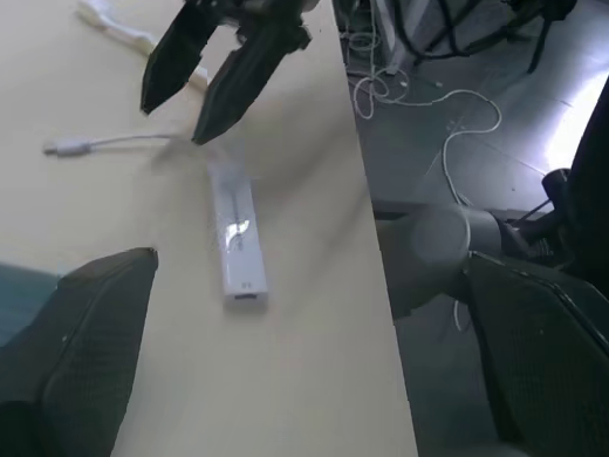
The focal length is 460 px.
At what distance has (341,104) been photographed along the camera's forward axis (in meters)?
0.376

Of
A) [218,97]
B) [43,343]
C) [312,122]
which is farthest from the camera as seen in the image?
[312,122]

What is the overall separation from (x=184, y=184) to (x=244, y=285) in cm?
8.0

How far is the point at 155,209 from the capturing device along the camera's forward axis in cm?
27.7

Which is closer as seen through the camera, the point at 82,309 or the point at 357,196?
the point at 82,309

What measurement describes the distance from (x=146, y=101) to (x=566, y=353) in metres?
0.279

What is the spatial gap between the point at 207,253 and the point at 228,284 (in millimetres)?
23

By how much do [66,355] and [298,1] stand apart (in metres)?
0.243

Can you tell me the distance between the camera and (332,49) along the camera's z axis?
0.414 m

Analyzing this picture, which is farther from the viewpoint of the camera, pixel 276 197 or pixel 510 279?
pixel 276 197

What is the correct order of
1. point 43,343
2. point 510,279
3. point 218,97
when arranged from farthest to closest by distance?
point 218,97, point 510,279, point 43,343

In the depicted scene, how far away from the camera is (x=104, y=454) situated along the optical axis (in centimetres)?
7.0

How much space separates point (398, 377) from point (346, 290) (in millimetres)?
57

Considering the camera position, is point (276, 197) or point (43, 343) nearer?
point (43, 343)

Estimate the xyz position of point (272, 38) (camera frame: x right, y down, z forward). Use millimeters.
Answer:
(-18, -105, 254)

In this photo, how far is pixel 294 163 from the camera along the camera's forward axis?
12.74 inches

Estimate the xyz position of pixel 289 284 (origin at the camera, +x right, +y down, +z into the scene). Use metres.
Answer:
(-0.009, 0.032, 0.268)

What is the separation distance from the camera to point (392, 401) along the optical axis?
24.3cm

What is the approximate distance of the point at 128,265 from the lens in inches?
3.26

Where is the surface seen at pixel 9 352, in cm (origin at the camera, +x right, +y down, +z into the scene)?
(-3.9, 1.6, 5.8)

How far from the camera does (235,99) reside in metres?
0.257

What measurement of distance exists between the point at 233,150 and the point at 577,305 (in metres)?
0.271

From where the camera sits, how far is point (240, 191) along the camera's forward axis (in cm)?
29.8
